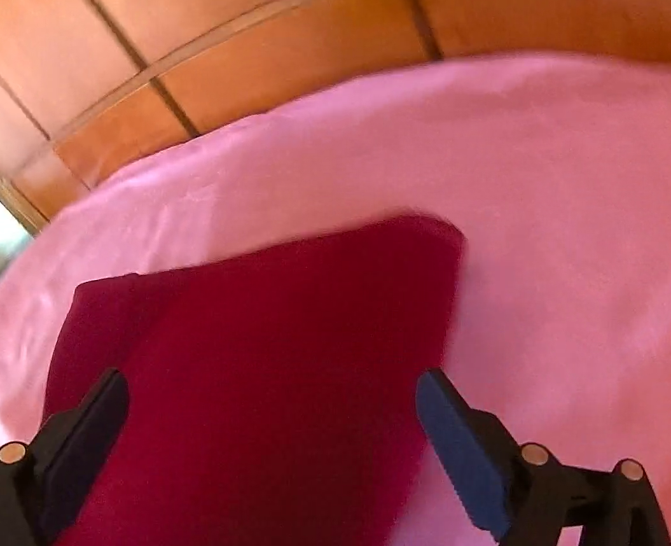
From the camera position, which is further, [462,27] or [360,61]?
[360,61]

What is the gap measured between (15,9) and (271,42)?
475 millimetres

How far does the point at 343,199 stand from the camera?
299 mm

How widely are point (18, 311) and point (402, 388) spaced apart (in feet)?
1.888

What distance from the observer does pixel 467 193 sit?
253 millimetres

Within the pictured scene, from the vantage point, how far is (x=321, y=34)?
39.5 centimetres

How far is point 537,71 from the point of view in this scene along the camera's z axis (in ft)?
0.991

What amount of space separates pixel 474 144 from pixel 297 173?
0.158 m

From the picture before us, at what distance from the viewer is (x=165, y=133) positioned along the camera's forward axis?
0.577 m

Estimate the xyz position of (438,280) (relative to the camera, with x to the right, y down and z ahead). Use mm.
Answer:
(53, 4, 197)

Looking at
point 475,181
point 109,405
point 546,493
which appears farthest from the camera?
point 475,181

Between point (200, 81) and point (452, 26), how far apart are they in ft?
1.130

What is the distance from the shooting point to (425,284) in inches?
7.74

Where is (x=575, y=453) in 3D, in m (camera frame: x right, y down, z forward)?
(0.106, 0.075, 0.131)

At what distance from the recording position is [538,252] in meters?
0.205

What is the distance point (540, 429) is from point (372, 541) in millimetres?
85

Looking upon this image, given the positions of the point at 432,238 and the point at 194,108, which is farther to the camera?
the point at 194,108

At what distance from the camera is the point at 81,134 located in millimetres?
613

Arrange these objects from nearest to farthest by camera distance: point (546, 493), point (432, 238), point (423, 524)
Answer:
point (546, 493) < point (423, 524) < point (432, 238)

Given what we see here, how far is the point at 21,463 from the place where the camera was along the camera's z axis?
53mm

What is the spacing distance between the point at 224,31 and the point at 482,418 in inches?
19.48

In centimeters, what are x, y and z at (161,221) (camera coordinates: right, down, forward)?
(-19.3, -5.8, 40.5)

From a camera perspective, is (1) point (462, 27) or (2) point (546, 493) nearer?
(2) point (546, 493)
